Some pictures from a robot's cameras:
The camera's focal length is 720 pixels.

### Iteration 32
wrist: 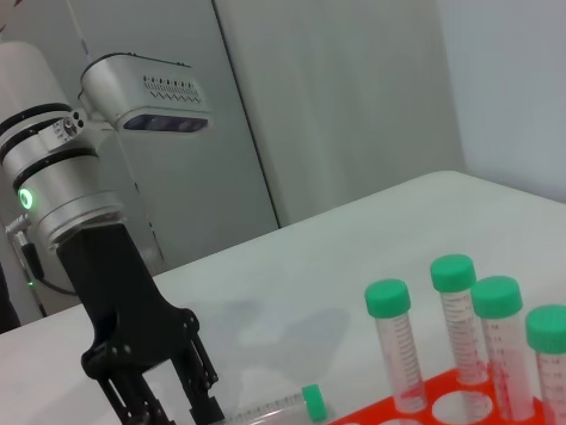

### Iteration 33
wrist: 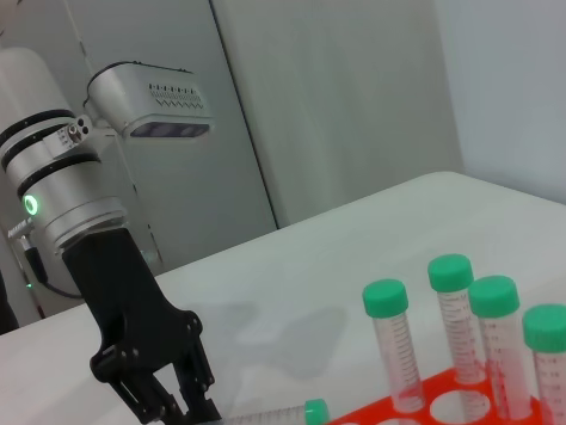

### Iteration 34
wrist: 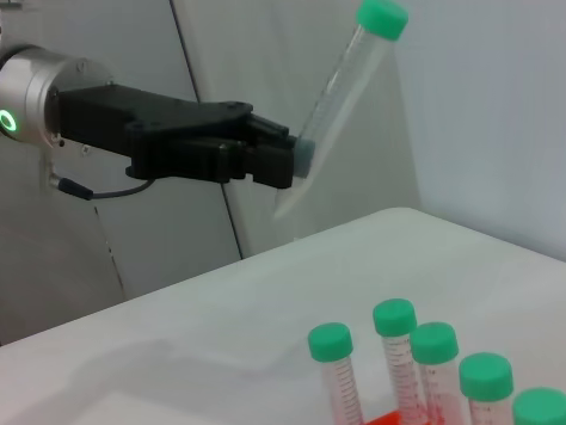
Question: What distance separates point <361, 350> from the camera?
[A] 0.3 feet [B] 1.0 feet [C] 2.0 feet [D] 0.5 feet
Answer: C

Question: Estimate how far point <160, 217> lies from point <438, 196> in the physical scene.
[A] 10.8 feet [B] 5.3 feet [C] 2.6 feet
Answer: B

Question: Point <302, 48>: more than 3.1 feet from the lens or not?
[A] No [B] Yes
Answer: B

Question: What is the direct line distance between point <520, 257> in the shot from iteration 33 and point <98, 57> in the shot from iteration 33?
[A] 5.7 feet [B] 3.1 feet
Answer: A

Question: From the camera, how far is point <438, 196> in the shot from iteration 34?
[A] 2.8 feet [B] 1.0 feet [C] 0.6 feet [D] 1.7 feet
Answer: A

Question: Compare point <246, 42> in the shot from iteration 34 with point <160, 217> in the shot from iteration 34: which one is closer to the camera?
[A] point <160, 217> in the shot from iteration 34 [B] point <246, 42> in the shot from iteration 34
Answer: B

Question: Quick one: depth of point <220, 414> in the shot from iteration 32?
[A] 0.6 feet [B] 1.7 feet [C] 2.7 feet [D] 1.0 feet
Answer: B

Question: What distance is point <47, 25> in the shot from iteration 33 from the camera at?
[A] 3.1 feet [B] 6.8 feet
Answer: B

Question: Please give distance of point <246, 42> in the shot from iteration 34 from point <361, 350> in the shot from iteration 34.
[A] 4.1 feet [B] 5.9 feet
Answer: A

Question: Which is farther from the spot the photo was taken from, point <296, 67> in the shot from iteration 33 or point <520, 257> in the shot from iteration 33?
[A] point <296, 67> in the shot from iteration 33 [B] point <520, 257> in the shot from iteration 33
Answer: A

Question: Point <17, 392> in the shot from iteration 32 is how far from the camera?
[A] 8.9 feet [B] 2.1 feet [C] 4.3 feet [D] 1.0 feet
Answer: B

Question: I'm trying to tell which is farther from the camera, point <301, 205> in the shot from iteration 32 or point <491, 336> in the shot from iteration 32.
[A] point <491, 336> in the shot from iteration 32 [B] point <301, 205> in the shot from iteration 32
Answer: B

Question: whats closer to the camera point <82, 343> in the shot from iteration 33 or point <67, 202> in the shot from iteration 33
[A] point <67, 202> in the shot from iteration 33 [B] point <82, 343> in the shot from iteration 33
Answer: A

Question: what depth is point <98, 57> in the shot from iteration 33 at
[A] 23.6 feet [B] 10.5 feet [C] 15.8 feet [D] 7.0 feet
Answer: D

